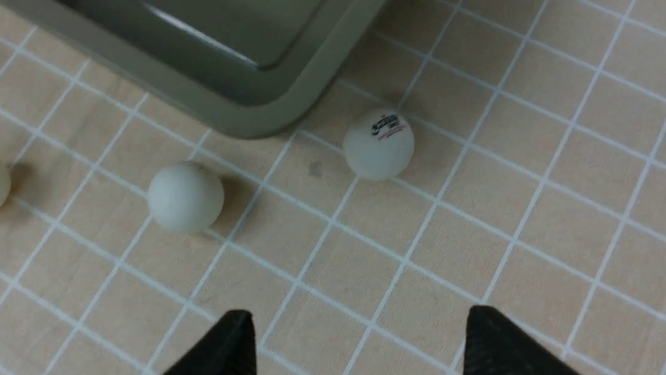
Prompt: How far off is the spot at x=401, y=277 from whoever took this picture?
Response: The camera is 31 centimeters from the spot at x=401, y=277.

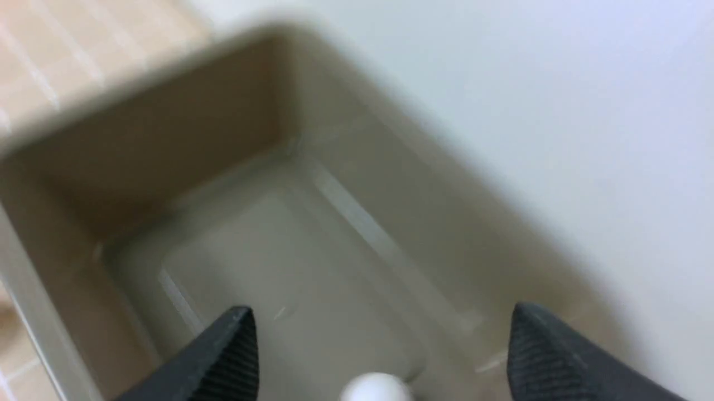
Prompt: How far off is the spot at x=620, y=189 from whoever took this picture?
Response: The camera is 24 centimeters from the spot at x=620, y=189.

